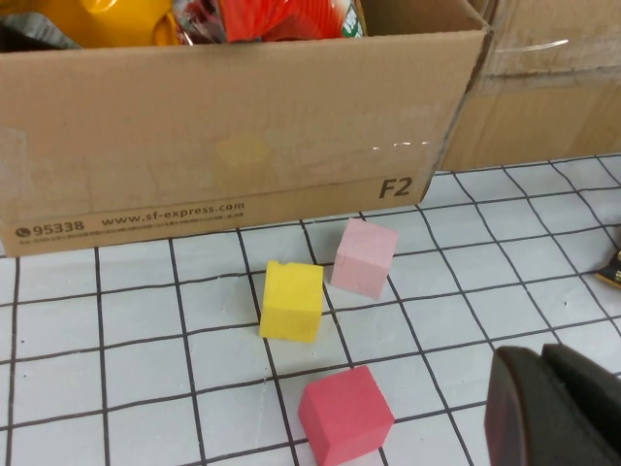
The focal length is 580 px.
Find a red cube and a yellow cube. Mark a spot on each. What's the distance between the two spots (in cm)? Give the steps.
Red cube: at (345, 416), depth ≈ 31.6 cm
Yellow cube: at (294, 285), depth ≈ 37.3 cm
Offset in the image plane ≈ 7.2 cm
Depth offset = 37.3 − 31.6 = 5.7 cm
Straight-line distance = √(offset in the image plane² + depth offset²) = √(7.2² + 5.7²) = 9.2 cm
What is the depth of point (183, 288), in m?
0.405
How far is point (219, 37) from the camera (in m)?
0.377
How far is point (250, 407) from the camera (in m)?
0.353
